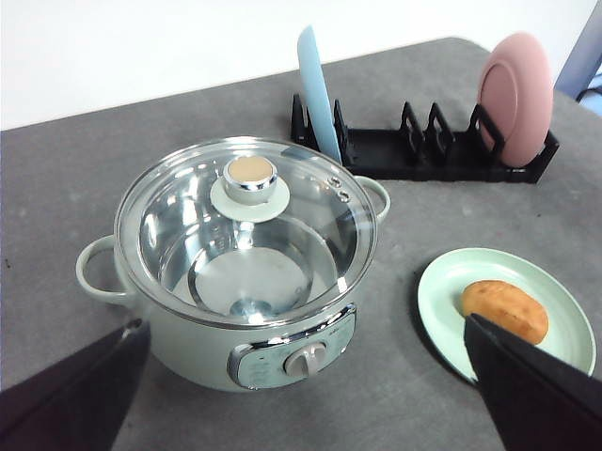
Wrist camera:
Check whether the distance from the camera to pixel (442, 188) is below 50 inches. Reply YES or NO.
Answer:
YES
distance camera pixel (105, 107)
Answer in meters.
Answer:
0.752 meters
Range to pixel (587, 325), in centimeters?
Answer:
50.3 centimeters
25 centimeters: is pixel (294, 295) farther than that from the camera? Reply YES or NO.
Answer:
YES
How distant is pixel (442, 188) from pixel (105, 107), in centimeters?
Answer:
59.3 centimeters
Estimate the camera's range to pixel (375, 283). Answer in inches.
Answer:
21.5 inches
